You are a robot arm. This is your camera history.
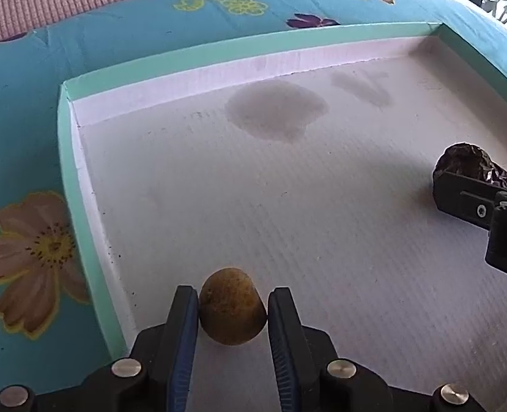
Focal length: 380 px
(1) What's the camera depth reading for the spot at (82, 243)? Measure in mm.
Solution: 121 millimeters
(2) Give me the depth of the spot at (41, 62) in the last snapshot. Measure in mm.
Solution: 219 millimeters
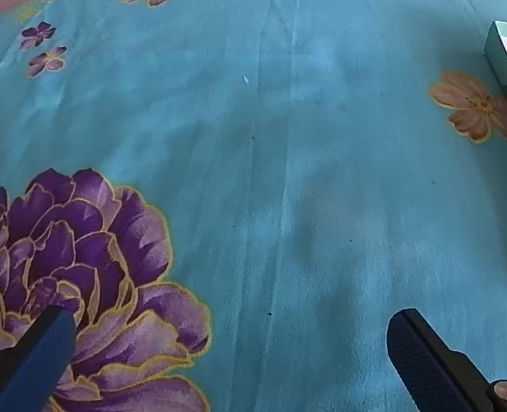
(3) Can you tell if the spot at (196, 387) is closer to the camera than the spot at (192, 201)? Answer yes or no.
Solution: yes
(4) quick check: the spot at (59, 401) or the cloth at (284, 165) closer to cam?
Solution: the spot at (59, 401)
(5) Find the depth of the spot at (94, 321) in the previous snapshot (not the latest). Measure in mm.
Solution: 136 millimeters
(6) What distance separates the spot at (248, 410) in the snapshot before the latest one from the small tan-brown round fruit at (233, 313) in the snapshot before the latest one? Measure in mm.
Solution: 40 millimeters
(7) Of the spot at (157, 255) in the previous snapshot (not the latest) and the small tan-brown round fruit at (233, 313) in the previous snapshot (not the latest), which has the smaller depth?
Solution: the small tan-brown round fruit at (233, 313) in the previous snapshot (not the latest)
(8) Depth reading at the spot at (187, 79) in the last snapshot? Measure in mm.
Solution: 250 millimeters
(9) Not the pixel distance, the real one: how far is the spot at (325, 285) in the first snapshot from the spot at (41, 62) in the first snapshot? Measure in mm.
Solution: 232 millimeters
